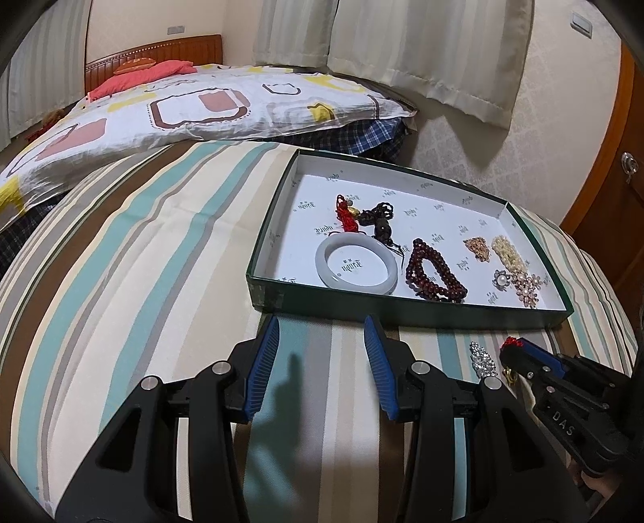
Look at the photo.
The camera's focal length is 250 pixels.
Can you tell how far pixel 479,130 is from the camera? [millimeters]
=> 681 mm.
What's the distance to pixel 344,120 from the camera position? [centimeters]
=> 67.6 cm.
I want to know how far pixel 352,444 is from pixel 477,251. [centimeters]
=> 24.3 cm.
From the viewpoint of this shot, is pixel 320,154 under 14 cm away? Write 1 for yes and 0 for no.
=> 0
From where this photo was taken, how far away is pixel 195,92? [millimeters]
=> 519 mm.
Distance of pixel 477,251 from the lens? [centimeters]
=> 24.9 cm.
